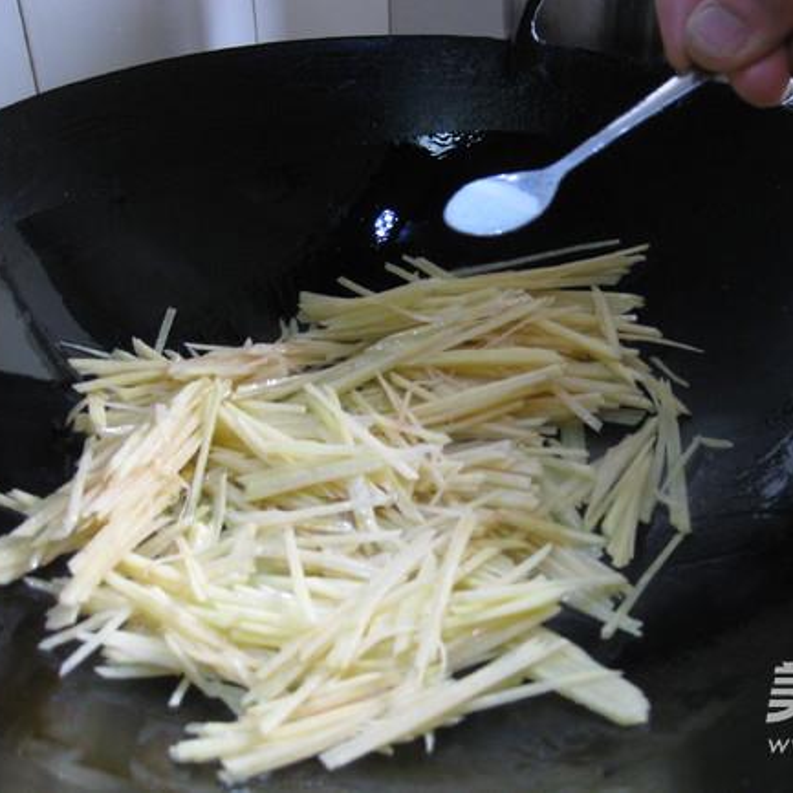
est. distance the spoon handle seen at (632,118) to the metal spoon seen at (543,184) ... 3.8 centimetres
